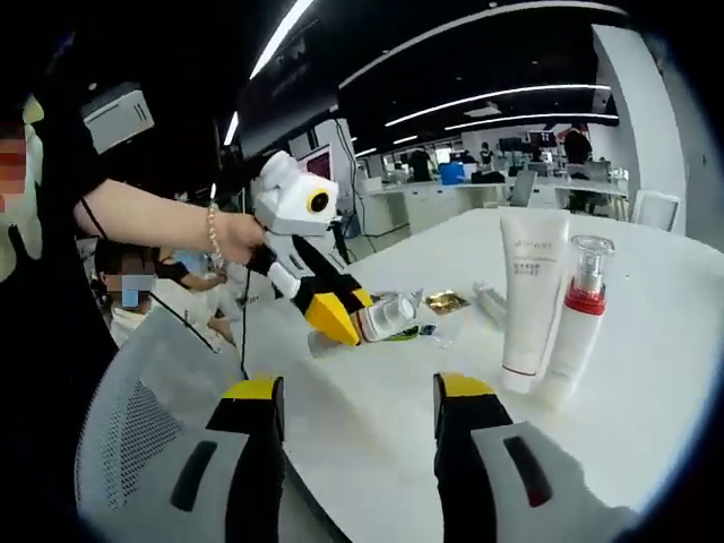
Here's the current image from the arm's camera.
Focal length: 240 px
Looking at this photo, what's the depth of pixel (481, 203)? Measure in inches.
Approximately 99.5in.

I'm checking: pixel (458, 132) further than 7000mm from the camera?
nope

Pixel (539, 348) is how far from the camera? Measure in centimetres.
Roughly 16.7cm from the viewpoint.

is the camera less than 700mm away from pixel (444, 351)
yep

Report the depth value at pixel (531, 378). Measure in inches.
Pixel (531, 378) sits about 7.1in away.

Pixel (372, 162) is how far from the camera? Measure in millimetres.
I'd say 4957mm.

